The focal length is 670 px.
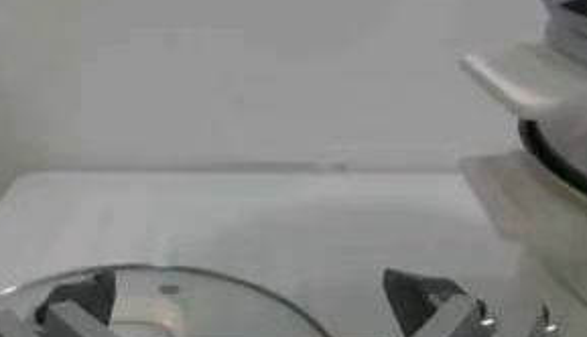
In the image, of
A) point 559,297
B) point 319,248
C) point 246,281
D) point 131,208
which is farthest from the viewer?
point 131,208

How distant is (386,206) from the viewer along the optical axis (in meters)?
0.613

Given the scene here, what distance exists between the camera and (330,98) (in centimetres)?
65.2

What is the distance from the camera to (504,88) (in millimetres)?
293

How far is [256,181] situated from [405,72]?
17.6 centimetres

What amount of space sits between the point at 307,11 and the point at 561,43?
1.103ft

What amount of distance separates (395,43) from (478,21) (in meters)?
0.077

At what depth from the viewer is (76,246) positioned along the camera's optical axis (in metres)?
0.528

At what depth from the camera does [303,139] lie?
0.667 m

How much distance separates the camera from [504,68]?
1.027 ft

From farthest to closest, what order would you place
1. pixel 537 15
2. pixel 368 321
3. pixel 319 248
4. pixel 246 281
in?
pixel 537 15, pixel 319 248, pixel 246 281, pixel 368 321

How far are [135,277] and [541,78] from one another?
1.014ft

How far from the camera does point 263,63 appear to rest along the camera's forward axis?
0.634 m

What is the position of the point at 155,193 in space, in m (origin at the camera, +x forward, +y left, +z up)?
(0.619, 0.131, -0.023)

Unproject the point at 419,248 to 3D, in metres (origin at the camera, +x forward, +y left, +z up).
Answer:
(0.548, -0.097, -0.062)

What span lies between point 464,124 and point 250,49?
221 mm

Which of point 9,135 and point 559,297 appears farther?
point 9,135

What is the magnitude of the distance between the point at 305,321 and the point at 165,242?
15.1 cm

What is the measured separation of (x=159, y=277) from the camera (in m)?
0.481

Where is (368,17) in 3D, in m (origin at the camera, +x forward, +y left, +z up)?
(0.621, -0.068, 0.140)

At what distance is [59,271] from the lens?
0.494 meters

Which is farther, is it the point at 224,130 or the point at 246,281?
the point at 224,130
